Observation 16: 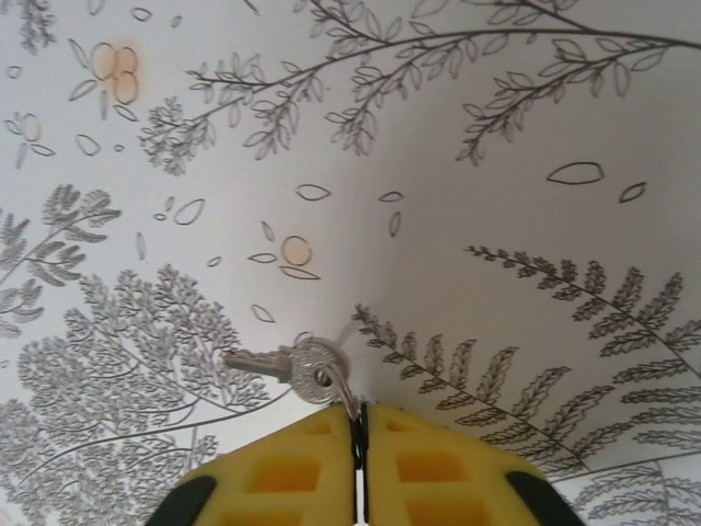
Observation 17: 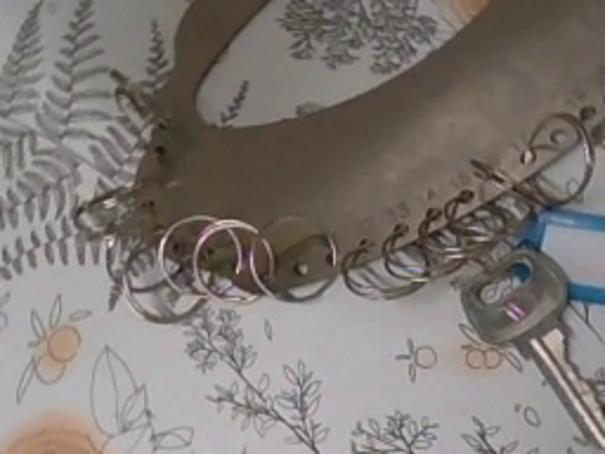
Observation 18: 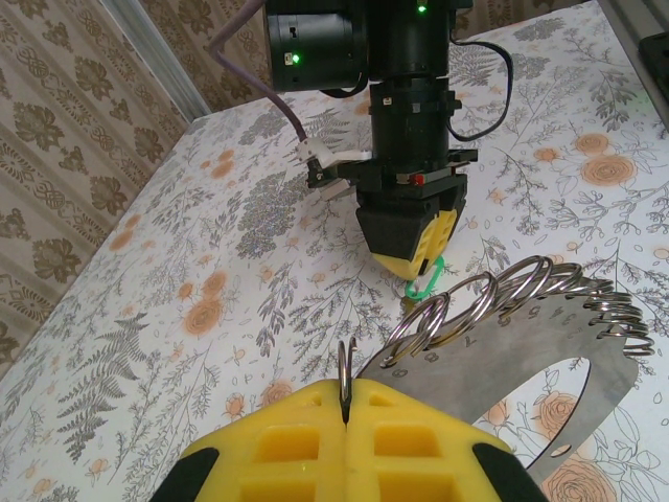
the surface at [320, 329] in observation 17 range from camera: 24.3 cm
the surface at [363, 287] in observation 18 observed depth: 36.4 cm
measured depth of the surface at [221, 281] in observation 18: 44.5 cm
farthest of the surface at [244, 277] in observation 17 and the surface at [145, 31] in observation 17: the surface at [145, 31] in observation 17
